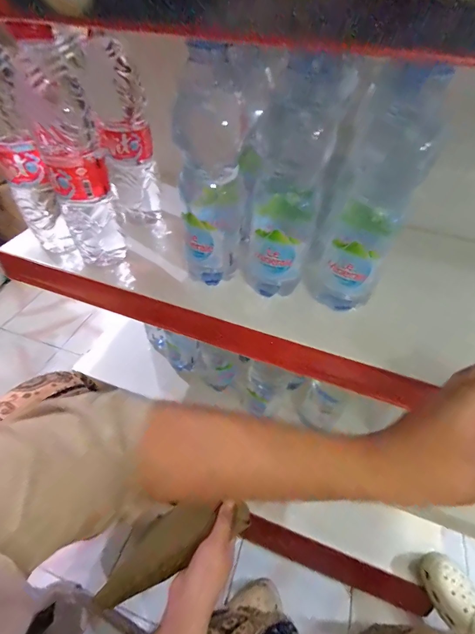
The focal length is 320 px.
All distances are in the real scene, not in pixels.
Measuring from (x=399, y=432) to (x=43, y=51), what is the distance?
41.7 cm

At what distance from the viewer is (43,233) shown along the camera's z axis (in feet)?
1.334

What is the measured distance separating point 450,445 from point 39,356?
53.64 inches

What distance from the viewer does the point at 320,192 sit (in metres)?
0.323

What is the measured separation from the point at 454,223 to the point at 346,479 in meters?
0.389

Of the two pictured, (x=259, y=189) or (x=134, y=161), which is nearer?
(x=259, y=189)

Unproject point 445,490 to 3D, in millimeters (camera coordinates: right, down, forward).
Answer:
(139, 116, 211)

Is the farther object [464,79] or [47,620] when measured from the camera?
[47,620]

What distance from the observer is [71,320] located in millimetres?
1286

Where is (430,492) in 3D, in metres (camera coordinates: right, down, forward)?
(0.131, 0.120, 0.214)

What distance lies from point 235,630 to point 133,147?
610 millimetres

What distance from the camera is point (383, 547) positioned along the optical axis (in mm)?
773

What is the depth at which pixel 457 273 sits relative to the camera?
0.434m

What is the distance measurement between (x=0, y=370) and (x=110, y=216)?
113.1 centimetres

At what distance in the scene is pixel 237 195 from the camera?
313mm

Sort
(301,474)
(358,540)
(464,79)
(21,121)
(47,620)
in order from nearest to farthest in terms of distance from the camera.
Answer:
(301,474), (21,121), (464,79), (47,620), (358,540)

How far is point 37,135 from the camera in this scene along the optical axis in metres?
0.319

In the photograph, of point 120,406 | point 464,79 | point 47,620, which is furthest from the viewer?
point 47,620

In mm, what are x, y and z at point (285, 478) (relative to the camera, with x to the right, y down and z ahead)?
(37, 124, 243)

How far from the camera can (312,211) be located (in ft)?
1.096

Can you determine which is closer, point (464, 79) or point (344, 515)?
point (464, 79)

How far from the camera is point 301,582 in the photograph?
81.3 cm

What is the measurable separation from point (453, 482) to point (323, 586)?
83.5 centimetres
